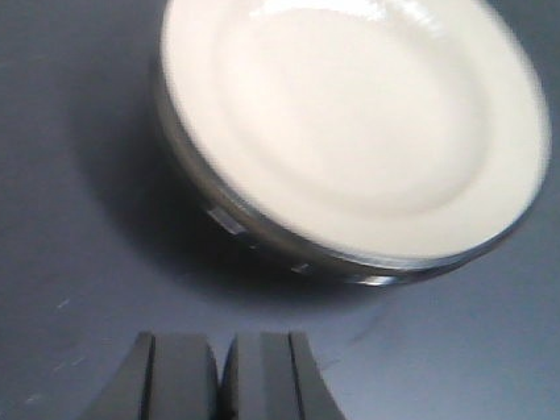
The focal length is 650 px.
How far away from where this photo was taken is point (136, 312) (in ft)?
1.097

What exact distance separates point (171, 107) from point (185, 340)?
226mm

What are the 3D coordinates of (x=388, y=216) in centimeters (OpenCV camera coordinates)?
(5.5, 0.3, 34.0)

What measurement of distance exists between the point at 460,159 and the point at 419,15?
0.101 metres

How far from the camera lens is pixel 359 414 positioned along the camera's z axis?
1.130 ft

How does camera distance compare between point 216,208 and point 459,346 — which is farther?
point 459,346

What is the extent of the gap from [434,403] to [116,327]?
175 millimetres

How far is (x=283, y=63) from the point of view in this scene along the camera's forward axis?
37.5cm

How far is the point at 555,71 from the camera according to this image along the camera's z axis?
51.4cm

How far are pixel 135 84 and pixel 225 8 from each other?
79 mm

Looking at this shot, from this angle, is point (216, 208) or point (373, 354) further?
point (373, 354)

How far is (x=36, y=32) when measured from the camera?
39.4 centimetres

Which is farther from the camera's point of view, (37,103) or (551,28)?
(551,28)

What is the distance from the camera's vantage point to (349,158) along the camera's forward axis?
14.31 inches

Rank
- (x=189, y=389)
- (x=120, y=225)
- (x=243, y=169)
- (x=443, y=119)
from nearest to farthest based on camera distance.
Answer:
(x=189, y=389), (x=243, y=169), (x=120, y=225), (x=443, y=119)

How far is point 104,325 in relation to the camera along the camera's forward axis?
12.86 inches

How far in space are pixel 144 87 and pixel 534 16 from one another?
323 millimetres

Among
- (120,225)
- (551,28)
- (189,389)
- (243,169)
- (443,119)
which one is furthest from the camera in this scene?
(551,28)

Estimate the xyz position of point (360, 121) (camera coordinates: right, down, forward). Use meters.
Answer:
(0.045, -0.050, 0.377)

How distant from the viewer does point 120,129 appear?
38.1 cm

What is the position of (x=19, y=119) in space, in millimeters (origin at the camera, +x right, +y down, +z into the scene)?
(-150, -52, 364)

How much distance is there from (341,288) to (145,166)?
0.438ft

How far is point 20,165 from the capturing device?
352 millimetres
